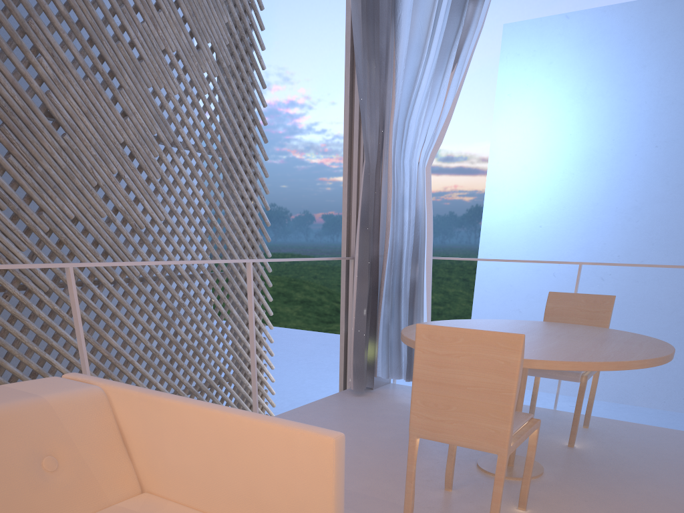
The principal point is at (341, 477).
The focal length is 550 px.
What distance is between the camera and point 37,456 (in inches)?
26.9

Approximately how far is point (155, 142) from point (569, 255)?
5.77m

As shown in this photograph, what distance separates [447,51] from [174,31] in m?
2.33

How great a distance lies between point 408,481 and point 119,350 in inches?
105

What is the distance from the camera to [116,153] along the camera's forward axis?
296cm

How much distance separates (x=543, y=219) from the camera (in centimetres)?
720

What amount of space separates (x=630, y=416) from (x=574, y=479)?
6296 mm

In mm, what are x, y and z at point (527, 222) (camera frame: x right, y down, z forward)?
(2466, -3397, 7311)

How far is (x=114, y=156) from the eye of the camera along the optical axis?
2.95m

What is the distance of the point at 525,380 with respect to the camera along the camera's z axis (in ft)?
4.42

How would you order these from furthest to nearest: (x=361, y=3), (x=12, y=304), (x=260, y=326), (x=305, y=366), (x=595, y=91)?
(x=305, y=366)
(x=595, y=91)
(x=260, y=326)
(x=12, y=304)
(x=361, y=3)

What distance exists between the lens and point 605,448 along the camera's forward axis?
160 centimetres

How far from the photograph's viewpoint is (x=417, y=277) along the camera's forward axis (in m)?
1.93

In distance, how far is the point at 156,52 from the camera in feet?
10.0

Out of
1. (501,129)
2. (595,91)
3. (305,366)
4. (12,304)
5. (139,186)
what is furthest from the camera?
(305,366)

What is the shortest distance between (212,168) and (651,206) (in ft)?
18.1

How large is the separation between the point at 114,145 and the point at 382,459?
262 centimetres

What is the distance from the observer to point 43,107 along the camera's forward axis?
2621 millimetres

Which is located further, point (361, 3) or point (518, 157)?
point (518, 157)

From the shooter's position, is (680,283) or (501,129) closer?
(680,283)

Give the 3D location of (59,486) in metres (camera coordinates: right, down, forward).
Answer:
(-0.36, 0.01, 0.70)

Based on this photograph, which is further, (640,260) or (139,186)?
(640,260)

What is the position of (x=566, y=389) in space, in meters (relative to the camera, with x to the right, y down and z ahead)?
(3.15, -1.23, 7.73)
